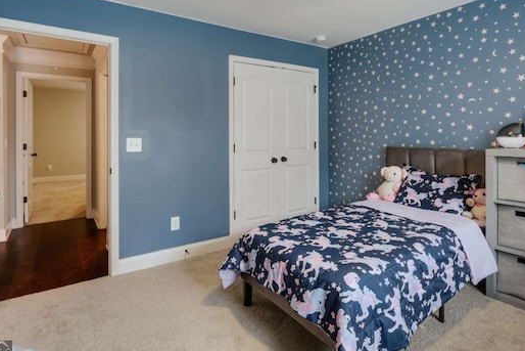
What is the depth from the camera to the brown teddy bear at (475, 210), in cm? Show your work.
Edge pixels: (482, 187), (481, 227)
True size across the line of sight: about 32.2 cm
Size in the image = sqrt((482 - 481)^2 + (227 - 187)^2) = 40 px
Focal length: about 310 px
Depth = focal length * true size / size in the image = 310 * 32.2 / 40 = 249.6 cm
